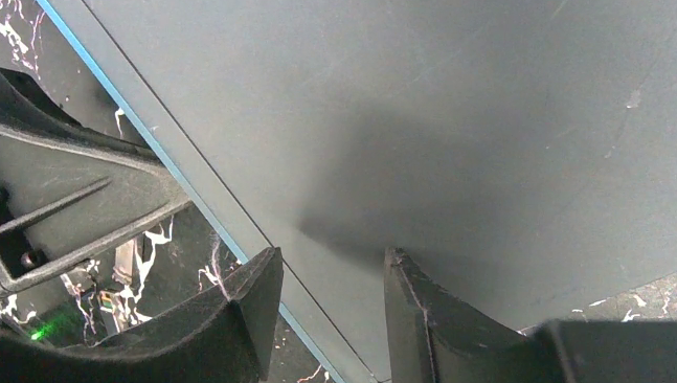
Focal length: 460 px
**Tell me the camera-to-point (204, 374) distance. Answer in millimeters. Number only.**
72

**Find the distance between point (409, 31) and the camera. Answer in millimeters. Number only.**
126

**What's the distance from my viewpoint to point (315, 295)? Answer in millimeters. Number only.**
174

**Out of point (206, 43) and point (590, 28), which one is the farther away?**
point (206, 43)

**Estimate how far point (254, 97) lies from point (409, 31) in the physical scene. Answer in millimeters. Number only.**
58

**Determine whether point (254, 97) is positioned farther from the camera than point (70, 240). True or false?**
false

